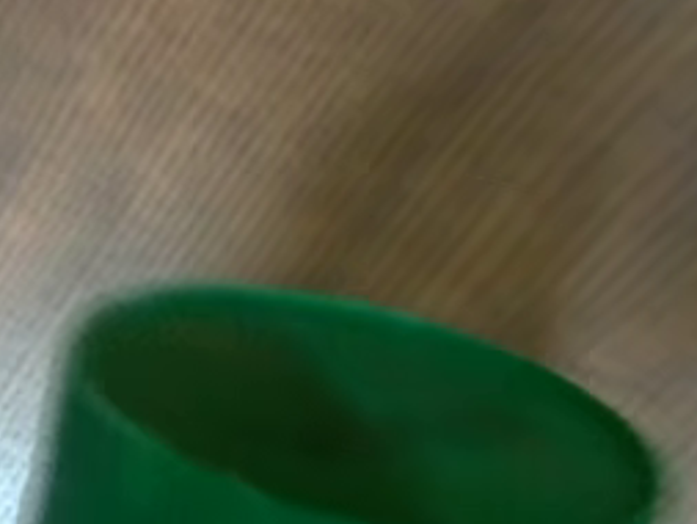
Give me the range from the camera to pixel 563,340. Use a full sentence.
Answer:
In camera coordinates, pixel 563,340 has a depth of 13.0 centimeters.
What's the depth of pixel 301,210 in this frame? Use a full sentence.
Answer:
In camera coordinates, pixel 301,210 has a depth of 13.2 centimeters.
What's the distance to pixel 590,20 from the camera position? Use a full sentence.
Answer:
The camera's distance to pixel 590,20 comes out to 12.1 centimeters.
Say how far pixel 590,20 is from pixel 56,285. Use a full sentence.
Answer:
Pixel 590,20 and pixel 56,285 sit about 8.8 centimeters from each other.
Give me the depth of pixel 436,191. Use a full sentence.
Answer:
Pixel 436,191 appears at a camera distance of 12.9 centimeters.
